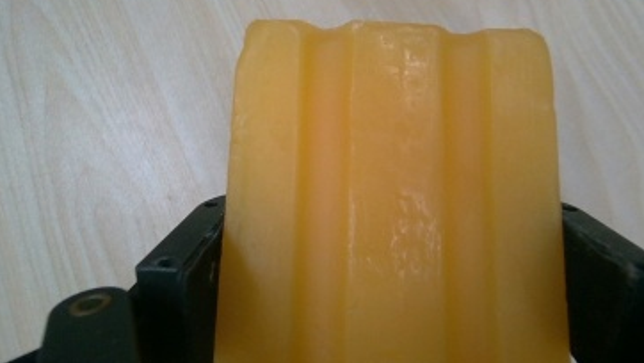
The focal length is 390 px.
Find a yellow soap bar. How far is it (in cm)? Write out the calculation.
Location: (394, 273)
Edges: (226, 210), (559, 210)
Span in the image = 559 - 226 = 333 px
True span ~ 6.6 cm
Depth = focal length * true span / span in the image = 390 * 6.6 / 333 = 7.7 cm
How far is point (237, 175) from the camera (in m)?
0.077
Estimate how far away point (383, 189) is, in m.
0.075
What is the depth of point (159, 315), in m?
0.064
